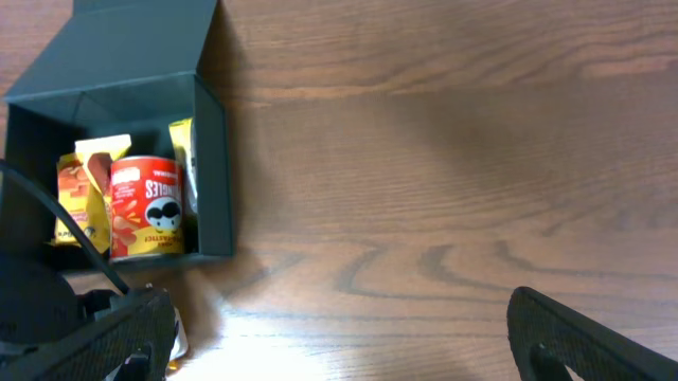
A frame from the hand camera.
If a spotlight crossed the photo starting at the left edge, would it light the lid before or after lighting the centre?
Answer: before
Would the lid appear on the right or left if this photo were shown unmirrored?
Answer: left
